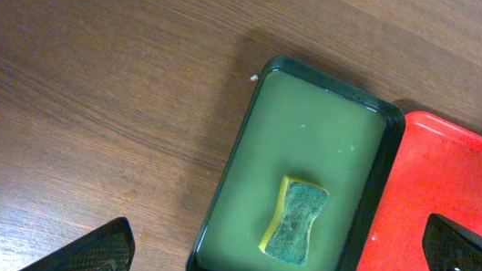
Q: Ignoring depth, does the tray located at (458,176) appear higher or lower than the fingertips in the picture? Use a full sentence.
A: In the picture, the tray located at (458,176) appears higher than the fingertips.
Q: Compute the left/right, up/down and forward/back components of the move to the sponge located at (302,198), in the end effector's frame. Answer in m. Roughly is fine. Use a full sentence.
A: It's 0.03 meters to the right, 0.15 meters down and 0.20 meters forward in the gripper's frame.
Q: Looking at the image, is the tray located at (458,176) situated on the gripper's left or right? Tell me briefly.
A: Should be right.
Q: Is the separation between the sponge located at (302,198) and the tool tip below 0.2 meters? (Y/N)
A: N
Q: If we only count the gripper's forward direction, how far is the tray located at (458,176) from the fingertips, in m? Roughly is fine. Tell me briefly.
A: Looks like 0.27 meters.
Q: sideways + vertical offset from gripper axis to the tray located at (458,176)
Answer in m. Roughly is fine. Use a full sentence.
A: The gripper should go 0.25 meters to the right and 0.17 meters down.
